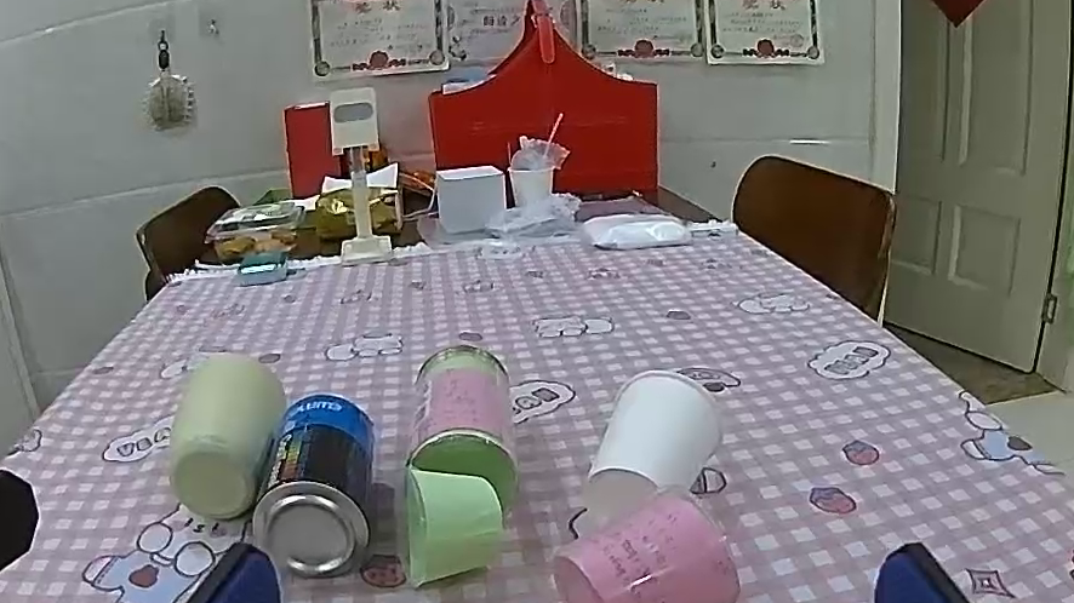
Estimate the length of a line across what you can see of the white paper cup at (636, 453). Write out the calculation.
Physical size ≈ 5.8 cm
Edges: (602, 440), (696, 476)
Size in pixels = sqrt((696 - 602)^2 + (476 - 440)^2) = 101 px
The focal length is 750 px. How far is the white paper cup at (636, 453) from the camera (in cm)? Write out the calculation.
Depth = focal length * physical size / size in pixels = 750 * 5.8 / 101 = 43.1 cm
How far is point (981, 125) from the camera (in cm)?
214.9
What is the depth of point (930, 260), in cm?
245.1
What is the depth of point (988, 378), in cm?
223.7
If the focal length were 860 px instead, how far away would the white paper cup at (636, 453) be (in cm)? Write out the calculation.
Depth = focal length * physical size / size in pixels = 860 * 5.8 / 101 = 49.4 cm
